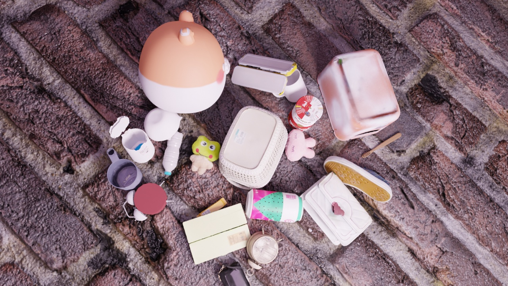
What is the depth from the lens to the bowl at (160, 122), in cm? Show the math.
Edge pixels: (144, 119), (177, 130)
Actual span across the line of sight ≈ 10.8 cm
Span in pixels = √((177 - 144)² + (130 - 119)²) = 35 px
Focal length ≈ 360 px
Distance = focal length · actual span / span in pixels = 360 · 10.8 / 35 = 111.1 cm
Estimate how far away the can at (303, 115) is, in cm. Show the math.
Edge pixels: (318, 99), (291, 126)
Actual span across the line of sight ≈ 12.3 cm
Span in pixels = √((318 - 291)² + (126 - 99)²) = 38 px
Distance = focal length · actual span / span in pixels = 360 · 12.3 / 38 = 116.5 cm
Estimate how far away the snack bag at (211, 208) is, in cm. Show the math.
Edge pixels: (197, 217), (224, 198)
Actual span across the line of sight ≈ 10.2 cm
Span in pixels = √((224 - 197)² + (217 - 198)²) = 33 px
Distance = focal length · actual span / span in pixels = 360 · 10.2 / 33 = 111.3 cm
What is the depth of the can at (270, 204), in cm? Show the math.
Edge pixels: (245, 204), (303, 209)
Actual span across the line of sight ≈ 17.5 cm
Span in pixels = √((303 - 245)² + (209 - 204)²) = 58 px
Distance = focal length · actual span / span in pixels = 360 · 17.5 / 58 = 108.6 cm
